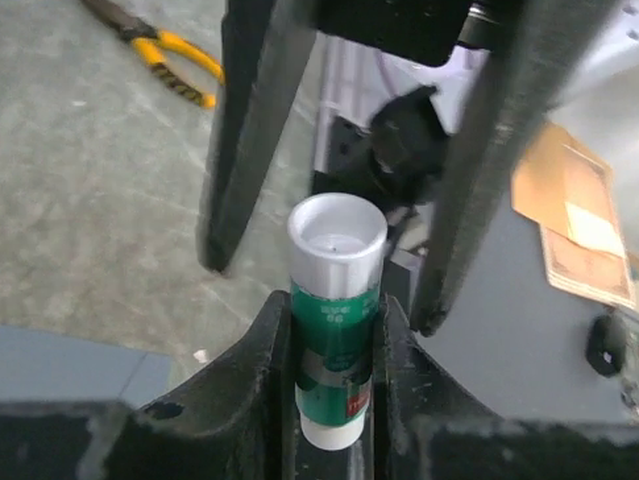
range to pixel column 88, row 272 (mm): 406
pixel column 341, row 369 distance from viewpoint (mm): 93
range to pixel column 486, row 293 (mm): 654
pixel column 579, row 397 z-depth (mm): 674
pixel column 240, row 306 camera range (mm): 461
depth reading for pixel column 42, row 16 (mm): 473
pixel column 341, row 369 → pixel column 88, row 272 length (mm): 352
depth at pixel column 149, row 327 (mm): 413
